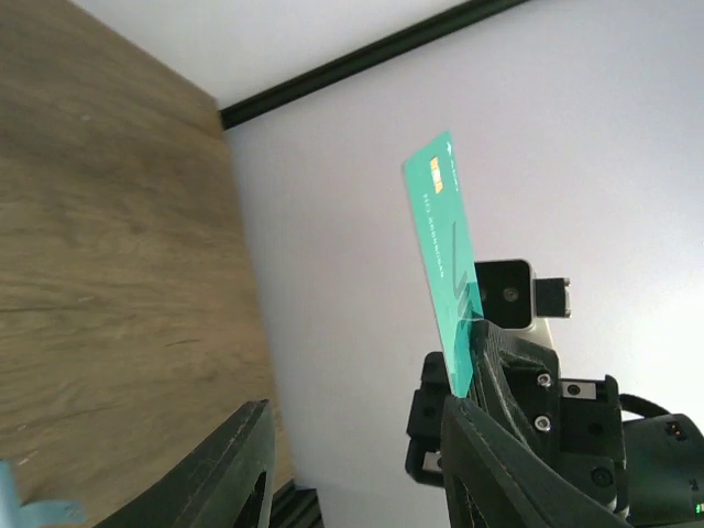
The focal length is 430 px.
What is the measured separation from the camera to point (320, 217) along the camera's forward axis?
0.811 meters

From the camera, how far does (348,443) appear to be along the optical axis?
2.493 ft

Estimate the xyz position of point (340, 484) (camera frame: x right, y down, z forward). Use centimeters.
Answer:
(-2.8, 38.3, 75.8)

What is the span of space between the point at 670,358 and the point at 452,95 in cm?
53.9

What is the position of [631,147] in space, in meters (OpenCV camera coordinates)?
(0.428, -0.186, 0.663)

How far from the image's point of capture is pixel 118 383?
46.0 centimetres

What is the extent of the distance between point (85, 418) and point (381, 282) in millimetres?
482

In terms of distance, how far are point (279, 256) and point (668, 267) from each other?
0.641 m

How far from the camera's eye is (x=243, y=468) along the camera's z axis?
0.076m

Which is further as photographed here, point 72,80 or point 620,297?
point 620,297

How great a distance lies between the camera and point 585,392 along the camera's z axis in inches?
8.57

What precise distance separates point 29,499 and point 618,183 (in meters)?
0.815

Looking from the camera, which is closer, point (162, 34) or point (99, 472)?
point (99, 472)

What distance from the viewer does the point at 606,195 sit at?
668 mm

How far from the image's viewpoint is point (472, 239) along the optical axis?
28.53 inches

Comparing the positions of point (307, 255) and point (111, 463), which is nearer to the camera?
point (111, 463)

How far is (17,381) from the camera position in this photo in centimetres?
36.8

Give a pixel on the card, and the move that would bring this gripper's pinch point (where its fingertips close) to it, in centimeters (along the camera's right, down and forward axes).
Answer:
(440, 253), offset (2.6, -3.9, 4.0)
